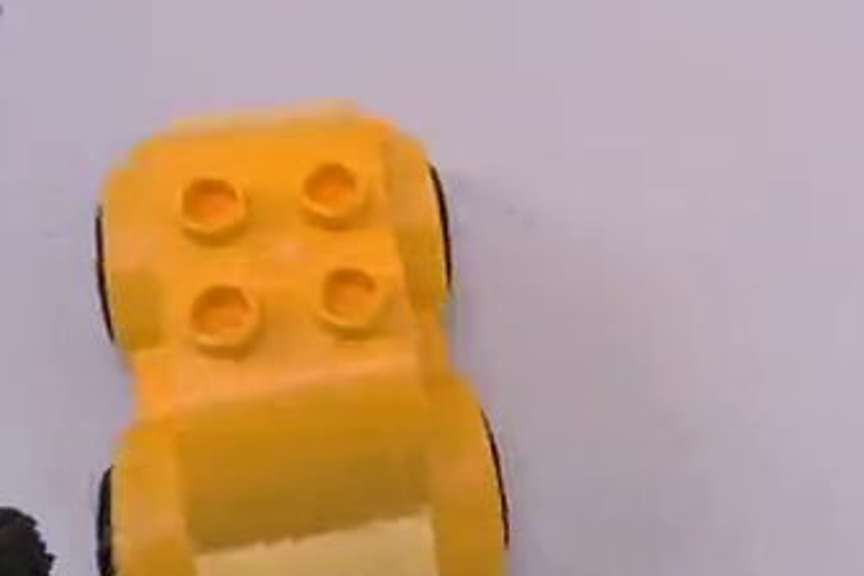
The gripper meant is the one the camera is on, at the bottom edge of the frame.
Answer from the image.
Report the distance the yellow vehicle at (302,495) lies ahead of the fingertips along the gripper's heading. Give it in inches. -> 1.4 inches
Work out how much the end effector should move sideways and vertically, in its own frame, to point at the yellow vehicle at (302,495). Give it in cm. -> left: 3.1 centimeters / down: 2.4 centimeters
